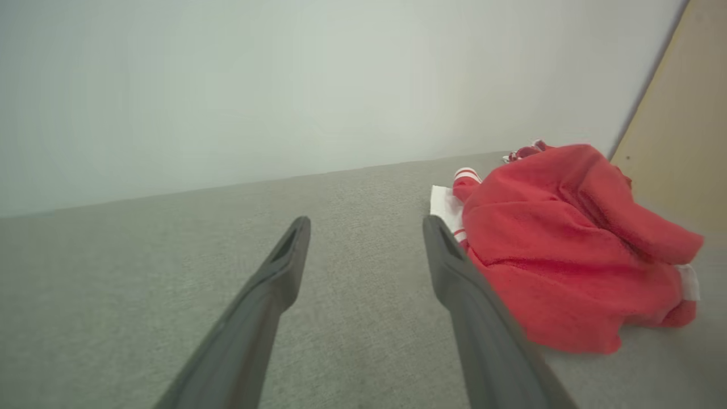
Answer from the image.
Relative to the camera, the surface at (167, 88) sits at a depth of 41.0cm.
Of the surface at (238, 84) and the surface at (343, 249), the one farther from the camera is the surface at (238, 84).
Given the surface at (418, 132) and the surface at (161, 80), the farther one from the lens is the surface at (418, 132).
